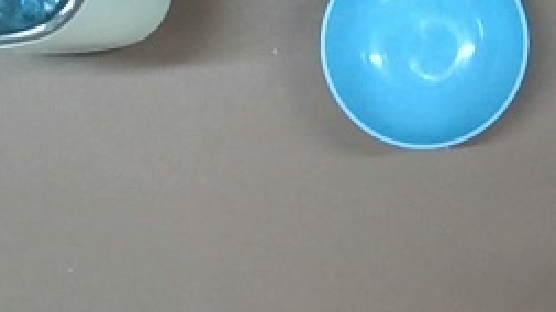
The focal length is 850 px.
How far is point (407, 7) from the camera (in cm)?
58.5
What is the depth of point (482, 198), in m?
0.626
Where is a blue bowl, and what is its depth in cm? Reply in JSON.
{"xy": [427, 20], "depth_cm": 58.6}
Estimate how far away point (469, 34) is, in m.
0.584
